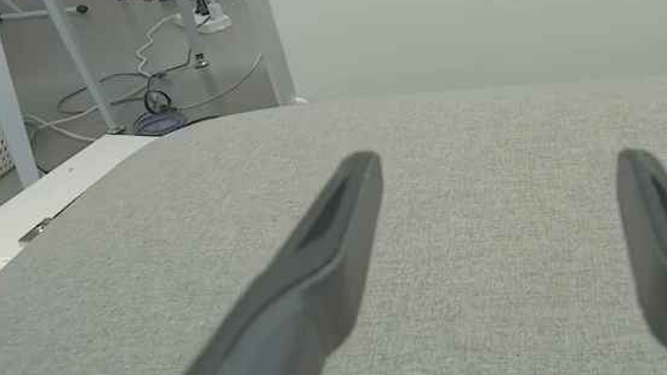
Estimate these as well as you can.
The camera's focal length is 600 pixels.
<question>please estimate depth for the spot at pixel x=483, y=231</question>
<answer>31.3 cm.</answer>
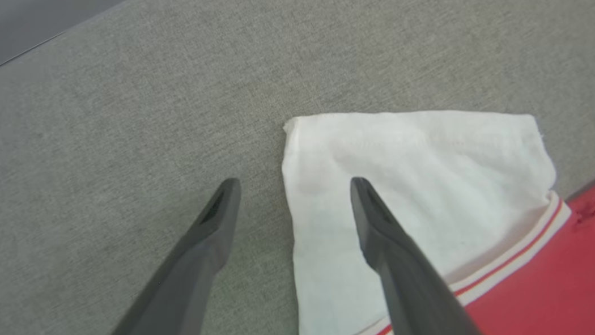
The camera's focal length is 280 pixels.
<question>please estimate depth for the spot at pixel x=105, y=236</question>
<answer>13.1 cm.</answer>
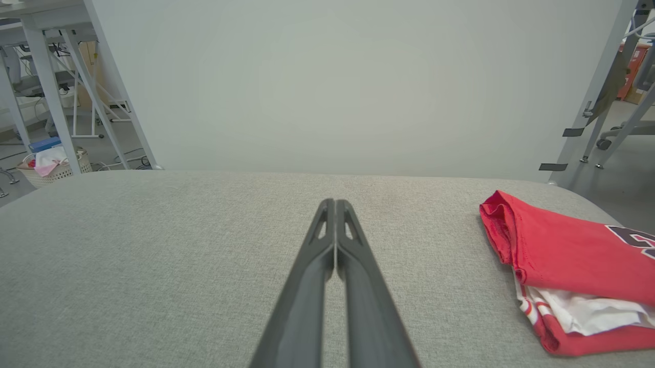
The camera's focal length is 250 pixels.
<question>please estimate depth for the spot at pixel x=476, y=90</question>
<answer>56.2 cm.</answer>
